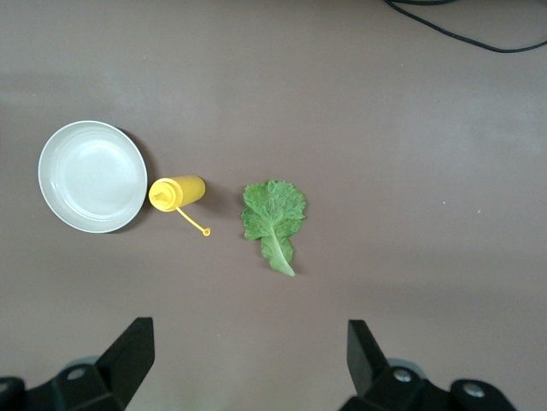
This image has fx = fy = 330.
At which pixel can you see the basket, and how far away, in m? Can't see any basket
